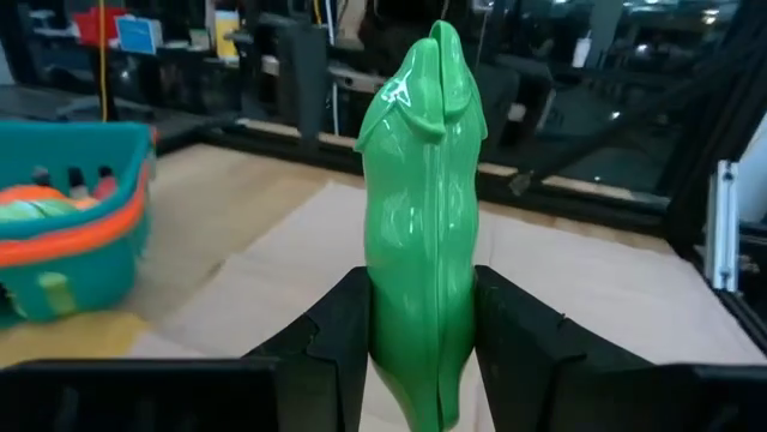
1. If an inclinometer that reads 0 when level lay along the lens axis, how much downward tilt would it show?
approximately 27 deg
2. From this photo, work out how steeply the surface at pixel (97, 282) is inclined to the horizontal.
approximately 77 deg
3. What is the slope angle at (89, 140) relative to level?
approximately 87 deg
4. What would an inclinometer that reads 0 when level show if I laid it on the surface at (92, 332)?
approximately 2 deg
